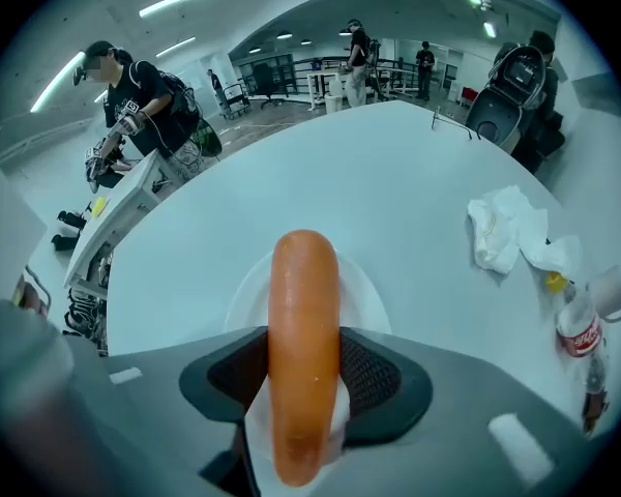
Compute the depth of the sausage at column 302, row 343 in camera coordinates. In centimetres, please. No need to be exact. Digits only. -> 9
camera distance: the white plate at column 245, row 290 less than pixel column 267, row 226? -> Yes
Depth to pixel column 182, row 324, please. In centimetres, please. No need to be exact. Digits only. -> 13
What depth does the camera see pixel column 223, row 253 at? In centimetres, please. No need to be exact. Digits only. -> 17
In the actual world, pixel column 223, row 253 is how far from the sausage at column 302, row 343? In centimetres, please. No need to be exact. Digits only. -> 14
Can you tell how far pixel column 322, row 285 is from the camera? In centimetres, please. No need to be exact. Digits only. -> 10
